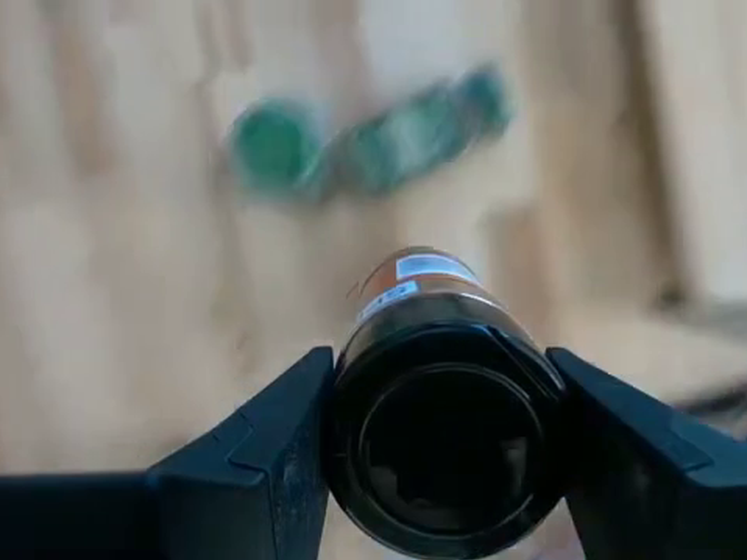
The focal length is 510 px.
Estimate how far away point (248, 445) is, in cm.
6.5
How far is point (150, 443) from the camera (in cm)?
34.6
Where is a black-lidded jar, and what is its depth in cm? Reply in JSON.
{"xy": [443, 442], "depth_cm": 8.1}
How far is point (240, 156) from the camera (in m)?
0.234
